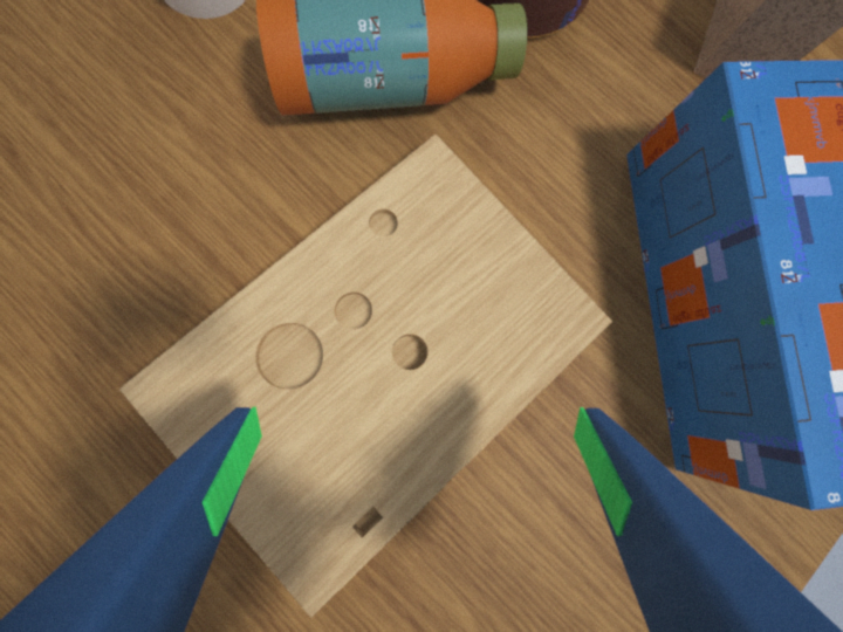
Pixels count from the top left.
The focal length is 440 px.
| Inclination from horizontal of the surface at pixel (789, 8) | 90 deg |
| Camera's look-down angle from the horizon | 80 deg |
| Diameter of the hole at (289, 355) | 3 centimetres |
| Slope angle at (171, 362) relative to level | 0 deg |
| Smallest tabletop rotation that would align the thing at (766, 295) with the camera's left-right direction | 86 deg |
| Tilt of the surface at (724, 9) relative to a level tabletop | 90 deg |
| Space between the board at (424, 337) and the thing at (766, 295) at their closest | 3 centimetres |
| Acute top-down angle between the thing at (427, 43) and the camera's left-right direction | 7 deg |
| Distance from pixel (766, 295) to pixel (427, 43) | 16 centimetres |
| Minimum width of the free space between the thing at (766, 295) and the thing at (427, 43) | 7 centimetres |
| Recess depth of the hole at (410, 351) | 1 centimetre |
